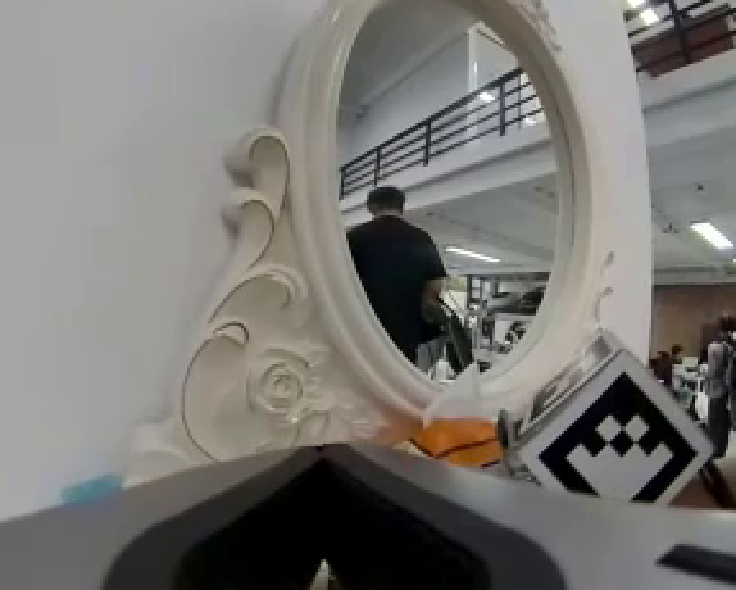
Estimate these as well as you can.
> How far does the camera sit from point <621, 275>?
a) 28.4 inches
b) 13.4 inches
a
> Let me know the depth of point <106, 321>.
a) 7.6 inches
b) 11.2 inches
b
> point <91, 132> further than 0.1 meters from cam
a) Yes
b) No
a
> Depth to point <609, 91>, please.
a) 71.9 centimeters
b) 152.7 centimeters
a
